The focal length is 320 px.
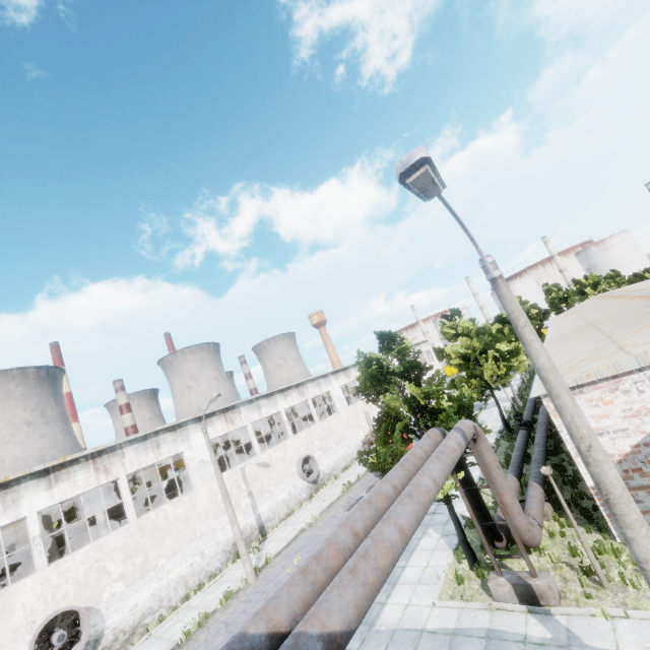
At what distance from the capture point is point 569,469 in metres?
15.8

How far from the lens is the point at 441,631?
9.85 meters

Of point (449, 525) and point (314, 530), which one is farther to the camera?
point (314, 530)

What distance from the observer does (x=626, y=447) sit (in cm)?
1007

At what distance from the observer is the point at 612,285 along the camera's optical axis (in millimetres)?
68812

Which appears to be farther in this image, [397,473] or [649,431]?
[649,431]

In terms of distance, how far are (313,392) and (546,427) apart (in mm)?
21236

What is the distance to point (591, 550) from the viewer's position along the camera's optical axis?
30.0 ft

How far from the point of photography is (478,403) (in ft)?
124

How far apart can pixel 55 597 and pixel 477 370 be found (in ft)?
92.2

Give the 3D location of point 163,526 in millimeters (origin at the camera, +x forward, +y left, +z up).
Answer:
(19719, 9829, -12232)

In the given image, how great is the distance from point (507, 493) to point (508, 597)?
2948mm

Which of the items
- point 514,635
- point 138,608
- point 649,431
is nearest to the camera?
point 514,635

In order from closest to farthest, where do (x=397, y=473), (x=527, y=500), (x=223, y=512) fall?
1. (x=397, y=473)
2. (x=527, y=500)
3. (x=223, y=512)

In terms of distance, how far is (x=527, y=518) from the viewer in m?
11.2

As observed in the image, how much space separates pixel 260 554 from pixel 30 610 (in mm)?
11349

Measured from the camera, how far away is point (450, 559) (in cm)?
1271

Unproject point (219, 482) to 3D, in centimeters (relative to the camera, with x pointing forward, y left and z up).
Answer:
(1881, 608, -914)

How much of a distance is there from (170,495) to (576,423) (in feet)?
131

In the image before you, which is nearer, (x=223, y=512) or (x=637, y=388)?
(x=637, y=388)

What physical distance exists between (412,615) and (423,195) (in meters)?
13.2

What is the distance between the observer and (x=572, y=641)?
802 cm

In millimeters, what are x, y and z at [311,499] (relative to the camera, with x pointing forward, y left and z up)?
(27844, 1175, -14923)
